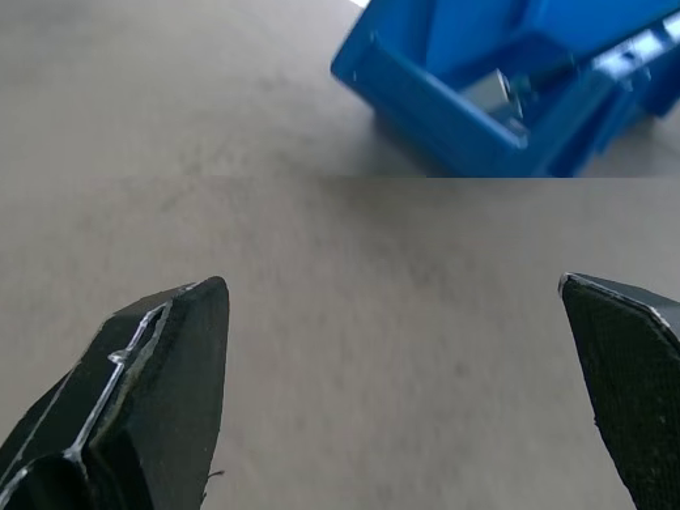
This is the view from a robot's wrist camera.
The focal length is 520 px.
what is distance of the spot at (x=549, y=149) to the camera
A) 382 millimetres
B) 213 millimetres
B
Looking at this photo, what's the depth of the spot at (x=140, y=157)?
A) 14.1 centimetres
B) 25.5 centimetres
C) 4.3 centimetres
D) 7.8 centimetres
B
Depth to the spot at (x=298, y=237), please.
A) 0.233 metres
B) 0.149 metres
A
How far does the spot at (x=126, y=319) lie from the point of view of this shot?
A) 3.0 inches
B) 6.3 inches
A
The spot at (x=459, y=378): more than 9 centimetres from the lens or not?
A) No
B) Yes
B
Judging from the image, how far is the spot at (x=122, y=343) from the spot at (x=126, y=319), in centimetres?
0.6 centimetres
